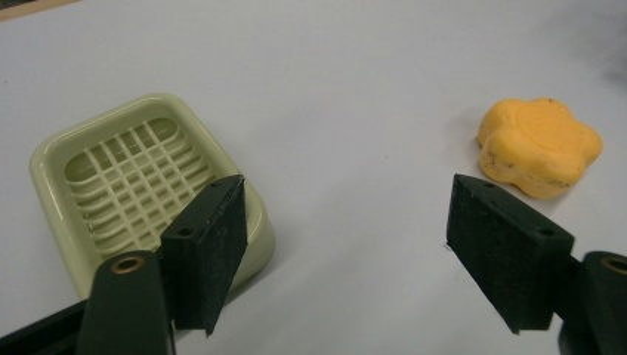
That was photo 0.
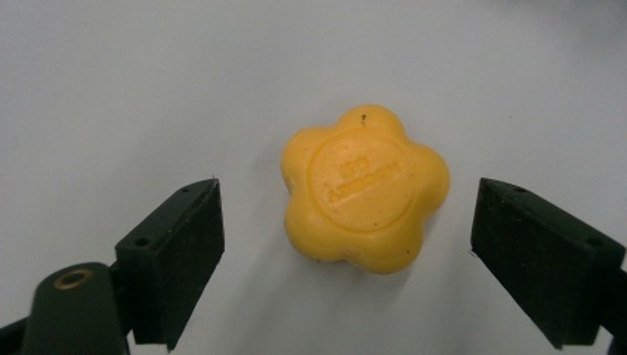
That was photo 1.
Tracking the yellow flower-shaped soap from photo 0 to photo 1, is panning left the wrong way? No.
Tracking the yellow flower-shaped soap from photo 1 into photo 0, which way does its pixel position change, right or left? Right.
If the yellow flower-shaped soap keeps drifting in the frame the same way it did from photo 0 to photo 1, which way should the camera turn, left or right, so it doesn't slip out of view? Left.
